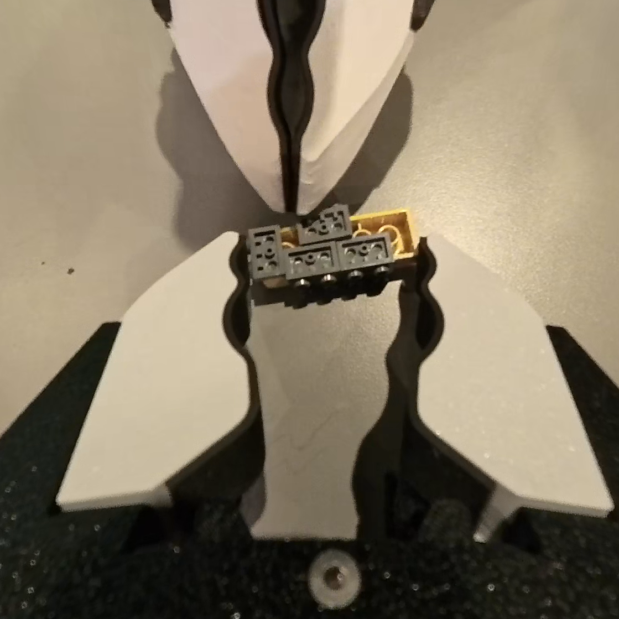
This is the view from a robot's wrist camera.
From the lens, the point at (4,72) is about 17.9 centimeters away.
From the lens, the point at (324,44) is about 10.3 centimeters away.
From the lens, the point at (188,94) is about 16.7 centimeters away.
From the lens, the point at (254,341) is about 14.5 centimeters away.
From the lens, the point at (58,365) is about 15.2 centimeters away.
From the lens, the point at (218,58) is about 10.6 centimeters away.
